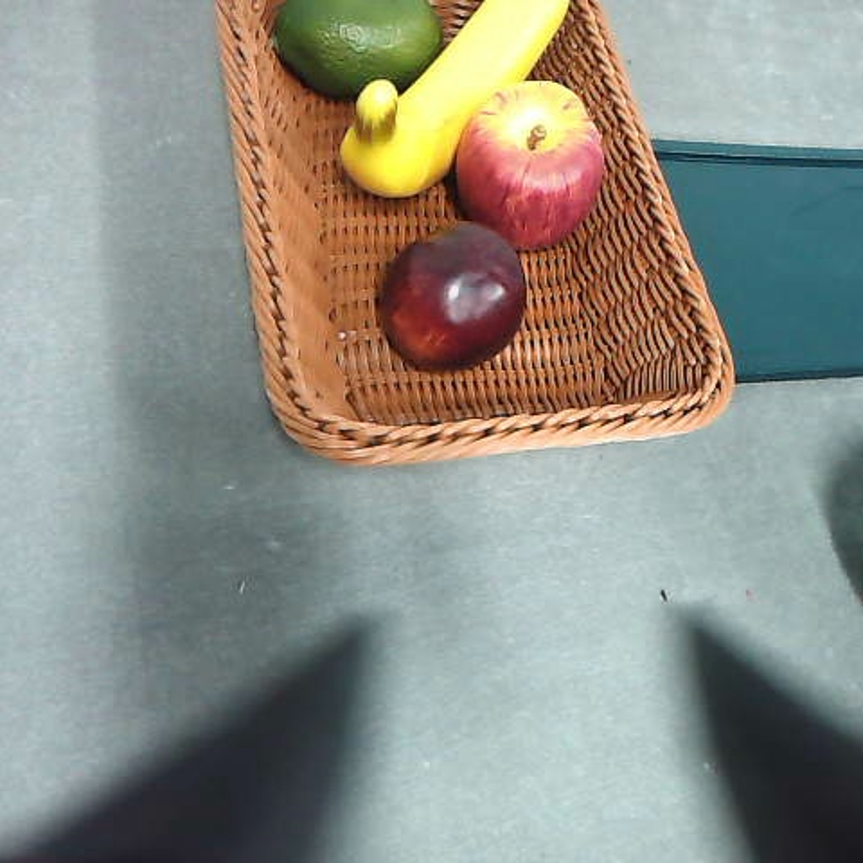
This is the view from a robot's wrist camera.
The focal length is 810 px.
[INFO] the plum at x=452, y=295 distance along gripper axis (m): 0.221
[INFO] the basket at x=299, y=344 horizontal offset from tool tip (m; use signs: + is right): -0.088
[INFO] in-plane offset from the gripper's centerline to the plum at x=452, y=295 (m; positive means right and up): (-0.032, +0.008)
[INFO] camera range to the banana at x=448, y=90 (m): 0.388
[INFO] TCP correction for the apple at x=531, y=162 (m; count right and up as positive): (+0.000, +0.056)
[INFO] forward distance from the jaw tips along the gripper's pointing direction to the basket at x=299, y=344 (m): 0.196
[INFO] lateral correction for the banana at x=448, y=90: left
